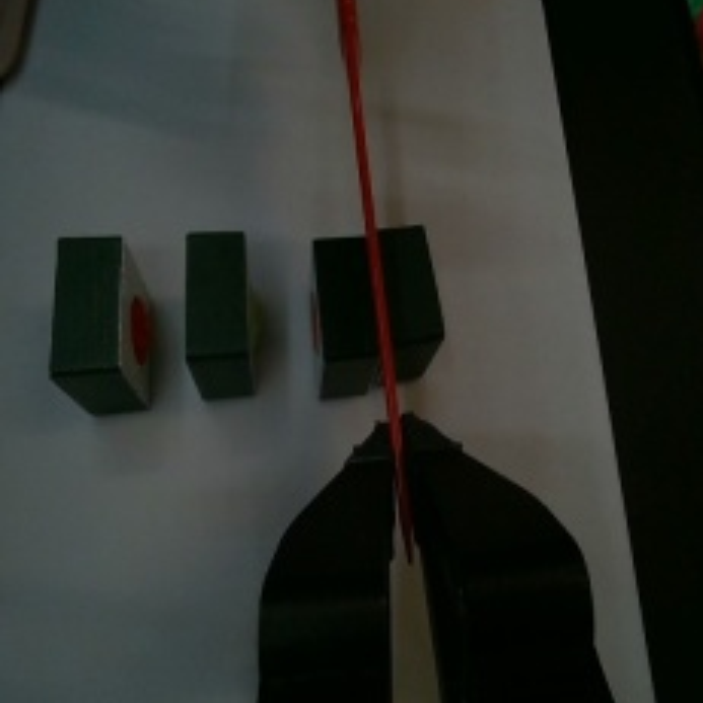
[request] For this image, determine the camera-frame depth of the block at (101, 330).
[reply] 13.9 cm
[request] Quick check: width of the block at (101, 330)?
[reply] 3.1 cm
